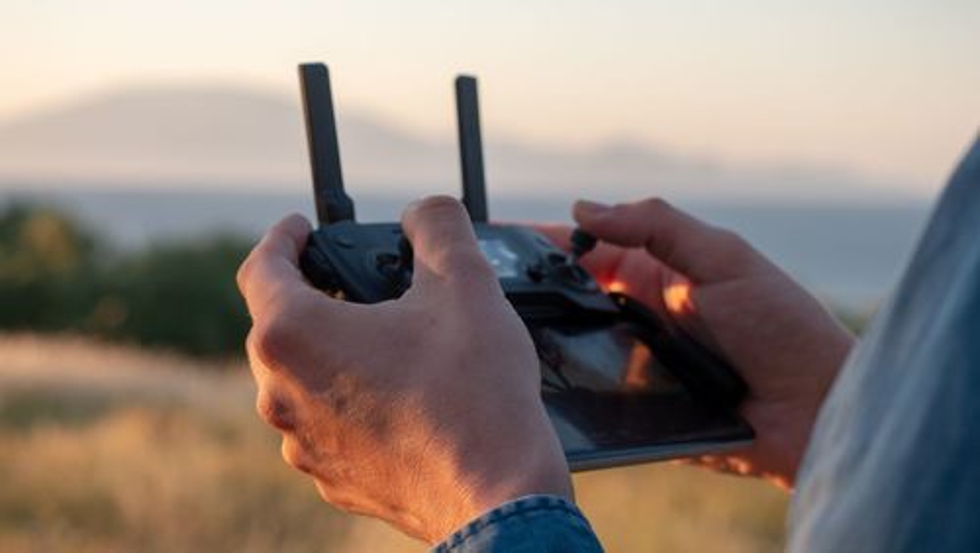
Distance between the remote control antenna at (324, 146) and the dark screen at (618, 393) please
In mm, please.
161 mm

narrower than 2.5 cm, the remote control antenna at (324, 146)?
yes

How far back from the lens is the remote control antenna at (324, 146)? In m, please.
0.933 m

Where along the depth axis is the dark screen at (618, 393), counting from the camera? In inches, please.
37.8 in

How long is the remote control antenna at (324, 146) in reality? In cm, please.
6.5 cm

